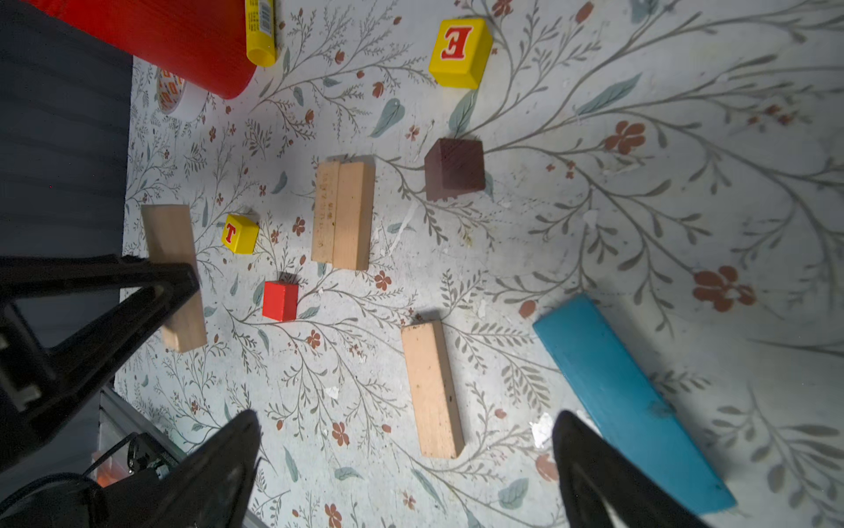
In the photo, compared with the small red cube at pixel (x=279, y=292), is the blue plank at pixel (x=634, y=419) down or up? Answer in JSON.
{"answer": "down"}
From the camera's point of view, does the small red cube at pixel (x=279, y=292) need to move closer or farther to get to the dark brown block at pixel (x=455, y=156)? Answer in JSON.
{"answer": "closer"}
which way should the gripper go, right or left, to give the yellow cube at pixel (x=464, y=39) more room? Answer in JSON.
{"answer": "left"}
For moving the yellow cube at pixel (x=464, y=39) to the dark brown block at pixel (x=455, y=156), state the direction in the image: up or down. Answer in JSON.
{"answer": "down"}
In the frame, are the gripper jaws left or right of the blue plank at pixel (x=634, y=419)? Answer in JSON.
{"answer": "left"}
